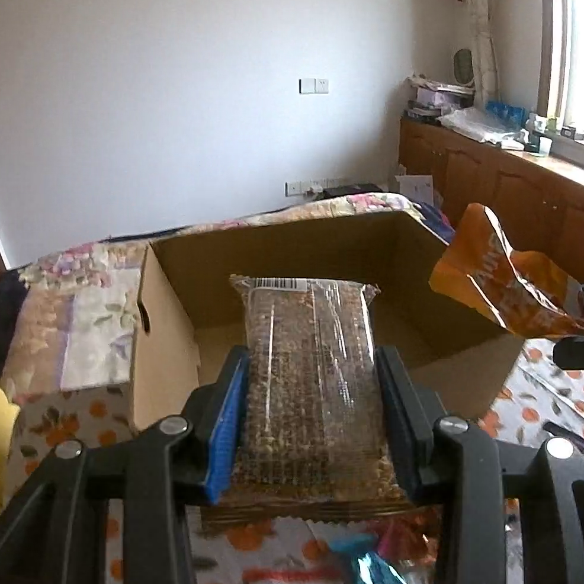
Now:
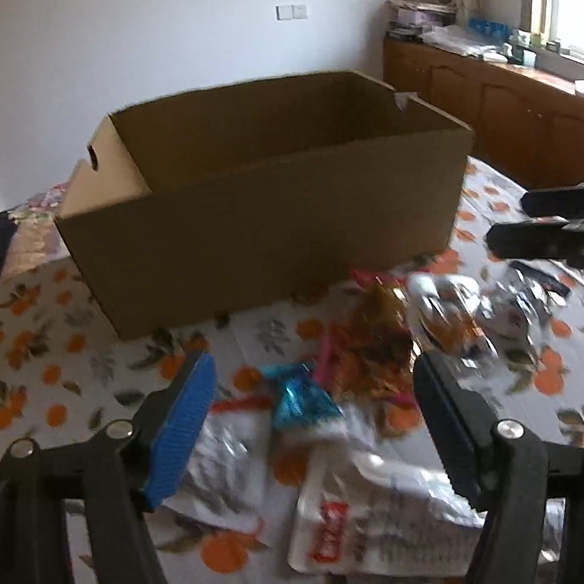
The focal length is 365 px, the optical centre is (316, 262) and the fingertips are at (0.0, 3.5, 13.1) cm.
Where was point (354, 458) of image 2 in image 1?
out of view
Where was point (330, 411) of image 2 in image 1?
out of view
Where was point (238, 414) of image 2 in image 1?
out of view
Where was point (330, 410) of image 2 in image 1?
out of view
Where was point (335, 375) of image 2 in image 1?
[399, 551]
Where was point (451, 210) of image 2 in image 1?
[496, 389]
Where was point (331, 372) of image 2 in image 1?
[395, 548]
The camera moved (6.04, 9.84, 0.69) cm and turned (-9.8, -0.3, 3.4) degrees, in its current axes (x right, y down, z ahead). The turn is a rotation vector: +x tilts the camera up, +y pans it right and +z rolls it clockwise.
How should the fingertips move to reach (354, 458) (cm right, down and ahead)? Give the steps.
Match in image 1: out of view, so can't triangulate
Estimated depth ≈ 18.5 cm
Right of the camera ≈ 2.2 cm
Down from the camera ≈ 11.1 cm
Offset = (right, down, depth) − fingertips = (2.2, 11.1, 18.5) − (0.0, 3.5, 13.1) = (2.2, 7.6, 5.4) cm
If I closed now, would that point be between the fingertips? no
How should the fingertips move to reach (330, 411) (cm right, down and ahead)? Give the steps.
Match in image 1: out of view, so can't triangulate
Estimated depth ≈ 19.5 cm
Right of the camera ≈ 0.8 cm
Down from the camera ≈ 8.4 cm
Offset = (right, down, depth) − fingertips = (0.8, 8.4, 19.5) − (0.0, 3.5, 13.1) = (0.8, 4.9, 6.4) cm
If I closed now, would that point be between the fingertips? no
